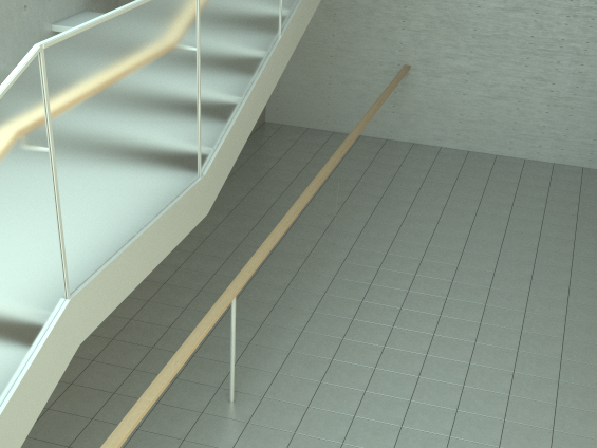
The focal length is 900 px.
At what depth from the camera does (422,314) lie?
286 inches

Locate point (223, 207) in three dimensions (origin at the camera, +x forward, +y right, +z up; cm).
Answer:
(905, -74, 14)

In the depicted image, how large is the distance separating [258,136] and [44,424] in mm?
5945

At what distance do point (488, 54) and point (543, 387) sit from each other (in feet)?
16.7

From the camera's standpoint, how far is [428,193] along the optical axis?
9.66 meters

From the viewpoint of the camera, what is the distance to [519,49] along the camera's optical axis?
1041cm

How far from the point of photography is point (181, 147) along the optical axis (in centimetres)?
483

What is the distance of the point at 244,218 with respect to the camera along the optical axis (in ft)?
29.0

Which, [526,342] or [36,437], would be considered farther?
[526,342]

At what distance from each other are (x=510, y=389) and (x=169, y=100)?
10.7 ft

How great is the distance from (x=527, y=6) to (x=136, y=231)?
7.00 metres

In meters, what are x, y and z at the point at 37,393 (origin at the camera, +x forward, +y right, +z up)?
(3.60, -1.07, -0.68)

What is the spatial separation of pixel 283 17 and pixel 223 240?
262 centimetres

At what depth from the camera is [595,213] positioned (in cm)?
940

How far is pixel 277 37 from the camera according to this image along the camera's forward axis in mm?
6193

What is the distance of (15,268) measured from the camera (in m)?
3.38

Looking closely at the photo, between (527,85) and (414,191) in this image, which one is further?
(527,85)

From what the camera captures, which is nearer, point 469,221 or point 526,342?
point 526,342

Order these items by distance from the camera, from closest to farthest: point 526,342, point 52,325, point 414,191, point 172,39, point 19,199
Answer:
point 19,199 → point 52,325 → point 172,39 → point 526,342 → point 414,191

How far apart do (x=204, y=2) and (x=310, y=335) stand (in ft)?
9.26

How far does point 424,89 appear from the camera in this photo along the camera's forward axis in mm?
10858

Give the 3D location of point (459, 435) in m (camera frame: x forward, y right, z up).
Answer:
(5.78, 1.06, -1.38)

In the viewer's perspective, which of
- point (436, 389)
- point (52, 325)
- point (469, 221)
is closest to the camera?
point (52, 325)
